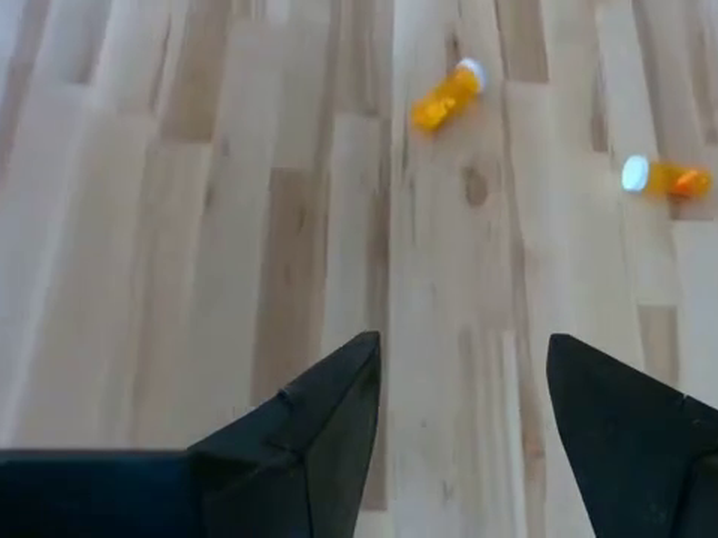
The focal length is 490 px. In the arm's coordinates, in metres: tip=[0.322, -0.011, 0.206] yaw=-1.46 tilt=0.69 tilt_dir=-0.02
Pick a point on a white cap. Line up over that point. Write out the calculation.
White cap: pixel (637, 163)
Spot straight below the gripper: (411, 412)
Gap right in the picture ≈ 0.171 m
Gap up in the picture ≈ 0.183 m
Picture right, in the arm's axes = (cos(yaw), sin(yaw)) = (cos(-1.46), sin(-1.46)) = (0.111, -0.994)
Picture up, in the arm's axes = (-sin(yaw), cos(yaw)) = (0.994, 0.111)
Move = gap right × picture right + gap up × picture up = 0.171 × (0.111, -0.994) + 0.183 × (0.994, 0.111) = (0.201, -0.150) m
Goal = tip + move = (0.322, -0.011) + (0.201, -0.150) = (0.523, -0.161) m
Distance to move = √(0.201² + (-0.150)²) = 0.251 m
Lined up already (within 0.02 m)? 0.251 ≥ 0.02, so no
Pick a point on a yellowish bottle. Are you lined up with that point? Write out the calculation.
Yellowish bottle: pixel (461, 88)
Spot straight below the gripper: (411, 412)
Gap right in the picture ≈ 0.036 m
Gap up in the picture ≈ 0.242 m
Picture right, in the arm's axes = (cos(yaw), sin(yaw)) = (cos(-1.46), sin(-1.46)) = (0.111, -0.994)
Picture up, in the arm's axes = (-sin(yaw), cos(yaw)) = (0.994, 0.111)
Move = gap right × picture right + gap up × picture up = 0.036 × (0.111, -0.994) + 0.242 × (0.994, 0.111) = (0.245, -0.009) m
Goal = tip + move = (0.322, -0.011) + (0.245, -0.009) = (0.567, -0.020) m
Distance to move = √(0.245² + (-0.009)²) = 0.245 m
Lined up (within 0.02 m)? 0.245 ≥ 0.02, so no
